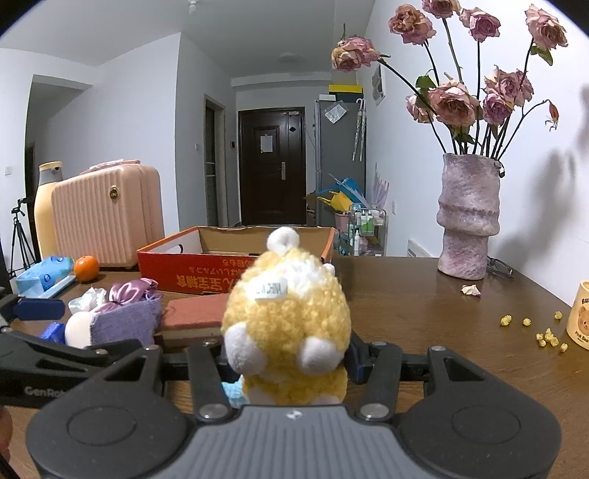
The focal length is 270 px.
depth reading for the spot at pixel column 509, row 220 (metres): 0.55
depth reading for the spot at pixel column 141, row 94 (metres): 2.27
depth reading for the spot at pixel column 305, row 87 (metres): 4.05
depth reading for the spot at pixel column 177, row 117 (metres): 2.44
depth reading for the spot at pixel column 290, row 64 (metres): 3.43
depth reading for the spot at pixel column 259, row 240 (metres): 0.62
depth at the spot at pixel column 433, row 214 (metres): 1.12
